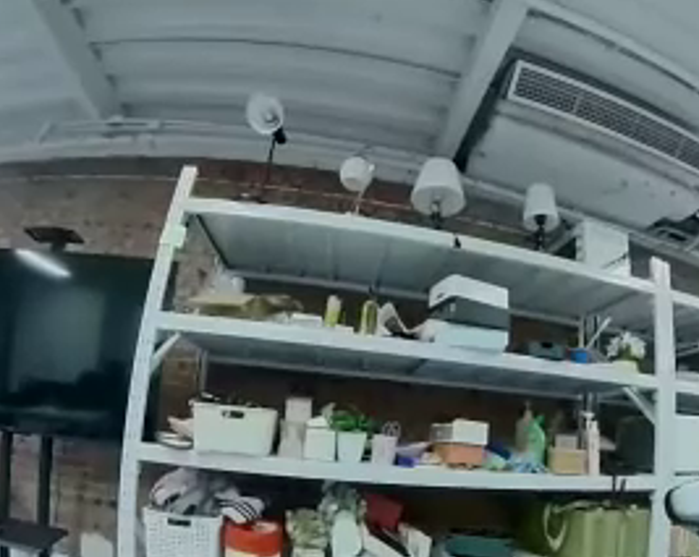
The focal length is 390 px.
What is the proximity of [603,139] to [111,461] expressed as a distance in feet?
9.446

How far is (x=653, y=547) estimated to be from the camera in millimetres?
999

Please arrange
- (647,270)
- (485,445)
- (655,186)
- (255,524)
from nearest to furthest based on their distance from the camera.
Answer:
(255,524)
(485,445)
(655,186)
(647,270)

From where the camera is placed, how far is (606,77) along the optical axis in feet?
5.566

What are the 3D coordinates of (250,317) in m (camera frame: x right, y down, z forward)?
(-0.364, 0.134, 1.461)

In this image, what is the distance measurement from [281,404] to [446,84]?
180.1 centimetres

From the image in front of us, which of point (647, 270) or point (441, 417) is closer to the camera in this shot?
point (441, 417)

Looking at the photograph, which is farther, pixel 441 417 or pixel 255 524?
pixel 441 417

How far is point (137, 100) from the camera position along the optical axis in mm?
2370

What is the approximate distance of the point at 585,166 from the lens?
6.134ft

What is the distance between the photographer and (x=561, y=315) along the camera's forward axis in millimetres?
1953

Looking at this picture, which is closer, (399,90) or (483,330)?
(483,330)

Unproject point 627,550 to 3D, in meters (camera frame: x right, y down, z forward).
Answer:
(1.058, 1.011, 1.027)

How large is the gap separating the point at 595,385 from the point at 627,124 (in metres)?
1.267

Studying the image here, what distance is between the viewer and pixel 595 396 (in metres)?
1.752

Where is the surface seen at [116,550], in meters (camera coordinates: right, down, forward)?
(-1.185, 1.193, 1.509)

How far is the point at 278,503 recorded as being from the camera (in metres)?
1.589

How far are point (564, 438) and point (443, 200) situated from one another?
42.08 inches

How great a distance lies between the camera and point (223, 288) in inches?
58.60

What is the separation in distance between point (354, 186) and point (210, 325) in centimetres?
79.6

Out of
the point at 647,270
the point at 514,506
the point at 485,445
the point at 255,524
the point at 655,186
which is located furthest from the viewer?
the point at 647,270

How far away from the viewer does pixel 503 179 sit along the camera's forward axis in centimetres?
214.8

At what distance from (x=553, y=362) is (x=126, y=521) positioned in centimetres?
153.9
